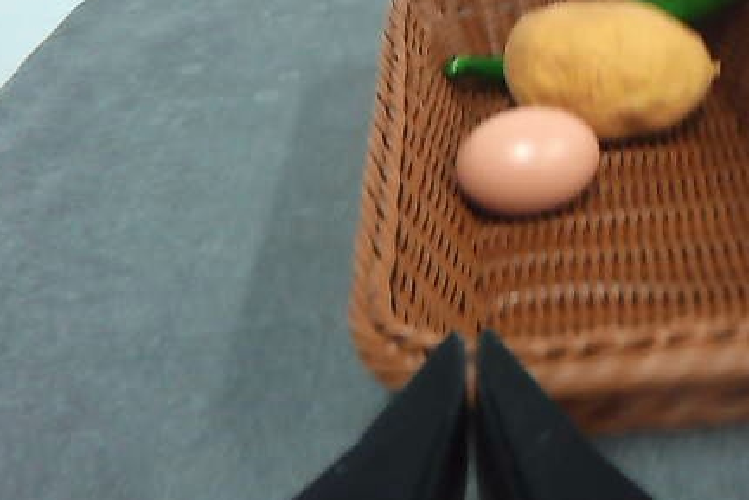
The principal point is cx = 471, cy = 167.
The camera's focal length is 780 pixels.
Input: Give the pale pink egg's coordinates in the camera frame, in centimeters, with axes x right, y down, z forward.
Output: 2.2, -0.2, 30.8
